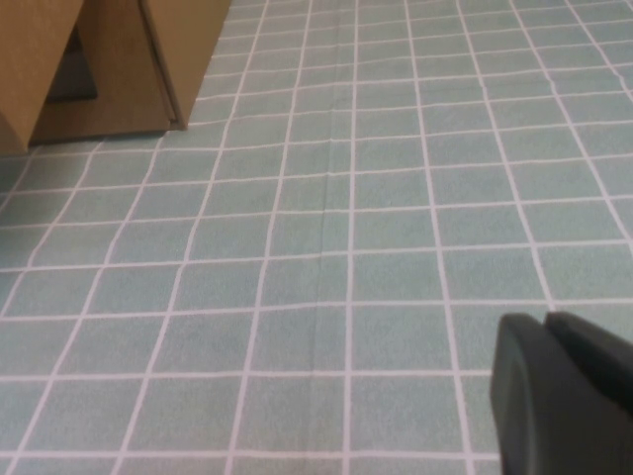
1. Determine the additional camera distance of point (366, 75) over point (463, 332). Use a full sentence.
The depth of point (366, 75) minus the depth of point (463, 332) comes out to 8.5 inches.
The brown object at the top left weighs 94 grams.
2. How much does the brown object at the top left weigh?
94 grams
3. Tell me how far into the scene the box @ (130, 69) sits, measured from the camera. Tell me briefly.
Measured from the camera, the box @ (130, 69) is 16.8 inches away.
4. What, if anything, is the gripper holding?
Nothing visible
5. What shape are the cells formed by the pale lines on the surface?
Squares, seen at an angle
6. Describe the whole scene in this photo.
A greenish surface marked with a grid of pale pinkish-white lines fills most of the view. A brown, cardboard-like object stands at the top left. Part of a dark gripper shows at the bottom right.
